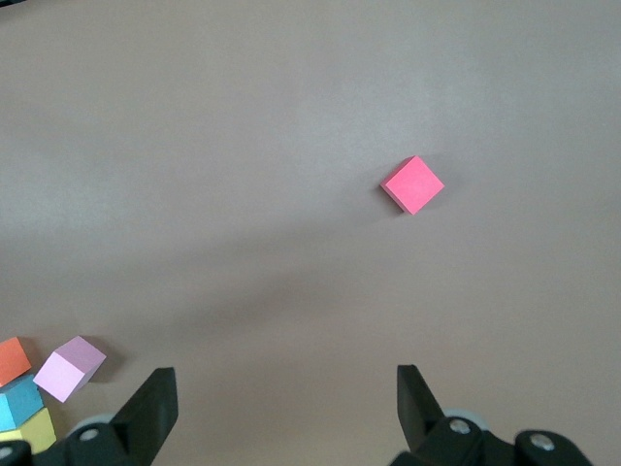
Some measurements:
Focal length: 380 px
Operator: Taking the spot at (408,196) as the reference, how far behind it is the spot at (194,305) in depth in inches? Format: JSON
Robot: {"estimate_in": 3.5}
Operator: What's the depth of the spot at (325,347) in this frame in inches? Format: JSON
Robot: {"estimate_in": 24.4}
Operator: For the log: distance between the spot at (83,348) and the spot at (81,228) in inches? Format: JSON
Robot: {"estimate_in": 7.6}
